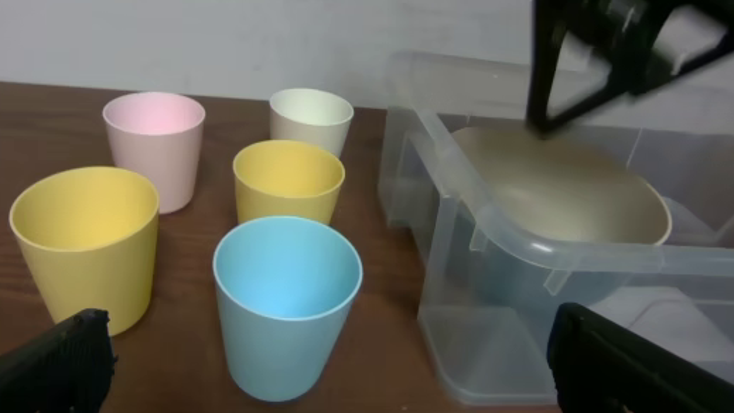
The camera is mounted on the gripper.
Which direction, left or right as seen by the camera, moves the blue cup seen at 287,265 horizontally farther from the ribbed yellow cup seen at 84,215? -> Right.
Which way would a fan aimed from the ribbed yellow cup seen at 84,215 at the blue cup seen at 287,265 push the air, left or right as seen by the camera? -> Right.
